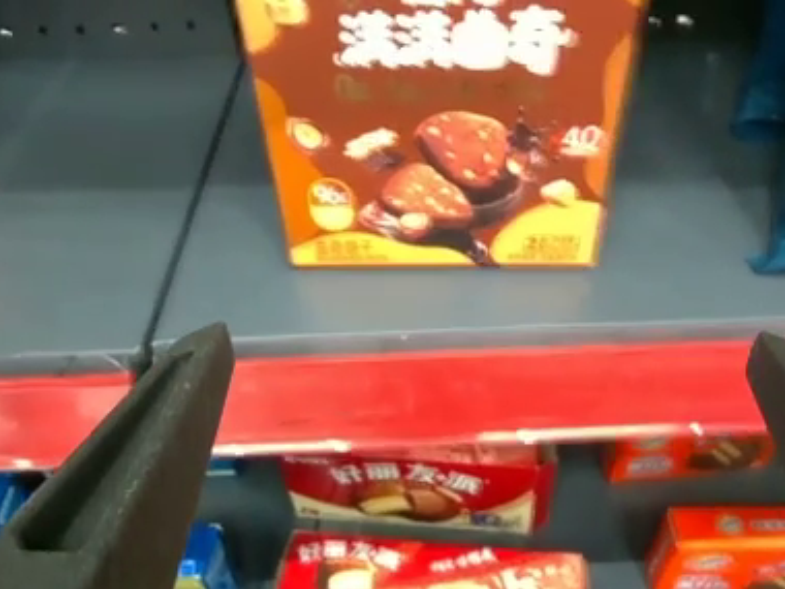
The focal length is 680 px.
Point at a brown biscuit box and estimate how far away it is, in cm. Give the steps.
Pixel: (443, 100)
Edge pixels: (265, 132), (618, 132)
Apparent span = 618 - 265 = 353 px
Physical span ≈ 13.4 cm
Depth = focal length · physical span / apparent span = 680 · 13.4 / 353 = 25.8 cm
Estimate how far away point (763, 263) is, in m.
0.303
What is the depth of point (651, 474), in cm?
67.8
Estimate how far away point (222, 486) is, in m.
0.675
